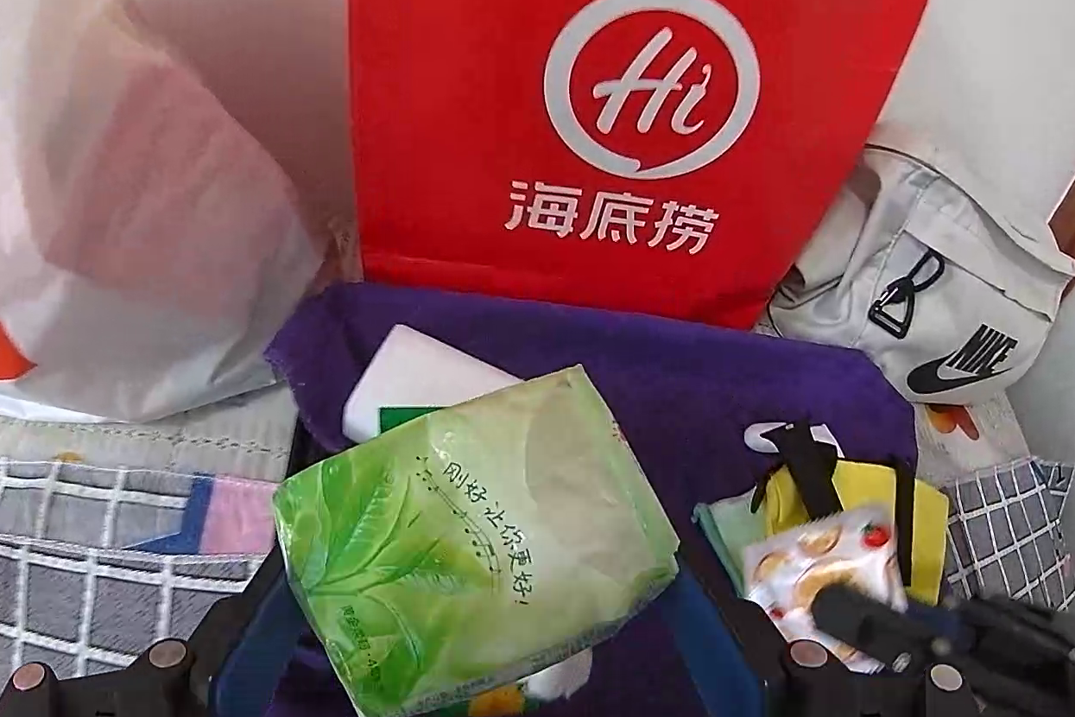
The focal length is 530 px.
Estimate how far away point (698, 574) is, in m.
0.096
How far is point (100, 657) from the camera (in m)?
0.166
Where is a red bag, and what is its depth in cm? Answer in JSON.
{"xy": [632, 34], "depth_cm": 14.6}
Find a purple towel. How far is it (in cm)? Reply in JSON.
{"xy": [685, 388], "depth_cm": 27.5}
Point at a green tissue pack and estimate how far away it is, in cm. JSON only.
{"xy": [459, 552], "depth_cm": 9.9}
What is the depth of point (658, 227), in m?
0.222
